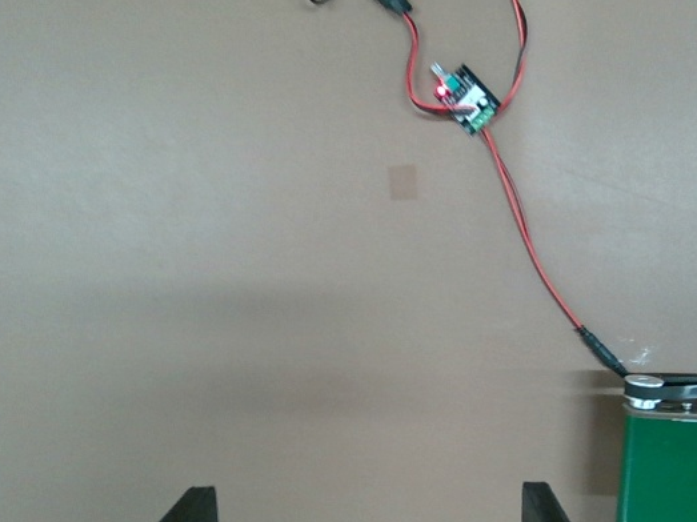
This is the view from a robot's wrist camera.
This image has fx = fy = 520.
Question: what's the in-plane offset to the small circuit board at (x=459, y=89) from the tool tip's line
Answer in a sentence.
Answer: The gripper is lined up with the small circuit board at (x=459, y=89) once it moves 5.5 cm right and 21.4 cm up.

